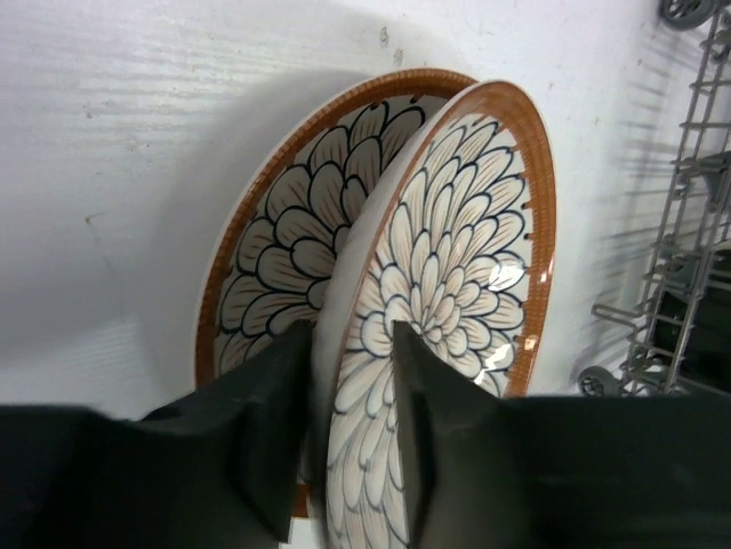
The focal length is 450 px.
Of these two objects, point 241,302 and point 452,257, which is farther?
point 452,257

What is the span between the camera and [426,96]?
0.543ft

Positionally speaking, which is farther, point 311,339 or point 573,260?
point 573,260

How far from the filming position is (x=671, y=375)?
1.244 feet

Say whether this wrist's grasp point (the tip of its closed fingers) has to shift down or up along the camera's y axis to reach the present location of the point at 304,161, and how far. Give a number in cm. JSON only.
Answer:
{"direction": "up", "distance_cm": 5.7}

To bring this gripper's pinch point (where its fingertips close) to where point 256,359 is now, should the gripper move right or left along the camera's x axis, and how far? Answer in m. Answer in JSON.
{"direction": "left", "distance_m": 0.021}

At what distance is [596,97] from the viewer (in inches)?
12.41

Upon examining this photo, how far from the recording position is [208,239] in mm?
167

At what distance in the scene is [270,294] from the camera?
0.17 m

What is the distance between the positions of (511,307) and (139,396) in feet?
0.61

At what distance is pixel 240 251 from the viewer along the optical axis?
14.7 cm

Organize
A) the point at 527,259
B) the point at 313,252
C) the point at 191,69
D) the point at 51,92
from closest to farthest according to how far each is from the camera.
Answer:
the point at 51,92 < the point at 191,69 < the point at 313,252 < the point at 527,259

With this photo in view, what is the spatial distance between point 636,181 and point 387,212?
37.5 cm

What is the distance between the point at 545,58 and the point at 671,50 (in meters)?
0.19

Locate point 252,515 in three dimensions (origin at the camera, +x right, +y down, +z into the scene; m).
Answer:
(-0.018, 0.037, 0.070)

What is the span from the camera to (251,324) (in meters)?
0.16

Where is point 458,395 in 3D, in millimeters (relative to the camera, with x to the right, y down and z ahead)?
(16, 20, 80)

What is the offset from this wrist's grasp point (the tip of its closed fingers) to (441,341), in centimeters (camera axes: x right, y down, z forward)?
(4.1, 1.3, 6.9)

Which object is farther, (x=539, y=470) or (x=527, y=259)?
(x=527, y=259)

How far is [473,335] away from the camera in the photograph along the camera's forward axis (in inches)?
9.34

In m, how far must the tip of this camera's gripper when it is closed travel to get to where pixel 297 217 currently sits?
0.05

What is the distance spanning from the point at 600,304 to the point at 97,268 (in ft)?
1.39

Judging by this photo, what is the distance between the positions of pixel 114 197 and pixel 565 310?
35.5cm

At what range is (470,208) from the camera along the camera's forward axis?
0.20 metres

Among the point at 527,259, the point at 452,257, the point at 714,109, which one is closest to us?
the point at 452,257

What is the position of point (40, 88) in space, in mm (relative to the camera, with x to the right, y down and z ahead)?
(-92, -54, 123)

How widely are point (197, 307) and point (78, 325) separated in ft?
0.13
